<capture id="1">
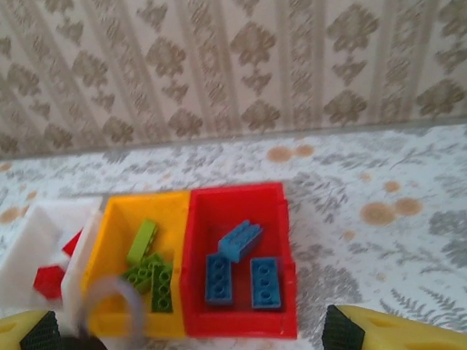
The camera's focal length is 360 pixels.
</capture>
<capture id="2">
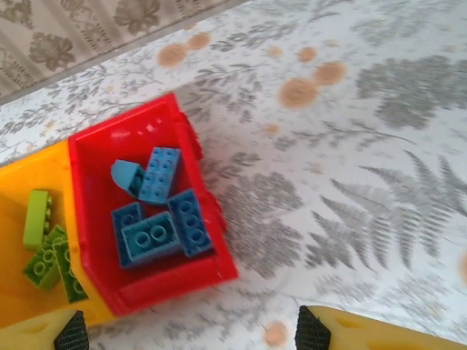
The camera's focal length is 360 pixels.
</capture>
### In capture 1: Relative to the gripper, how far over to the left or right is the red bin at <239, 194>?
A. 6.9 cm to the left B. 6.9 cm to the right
B.

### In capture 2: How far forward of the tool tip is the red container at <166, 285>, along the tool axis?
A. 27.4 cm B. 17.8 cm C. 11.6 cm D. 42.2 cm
B.

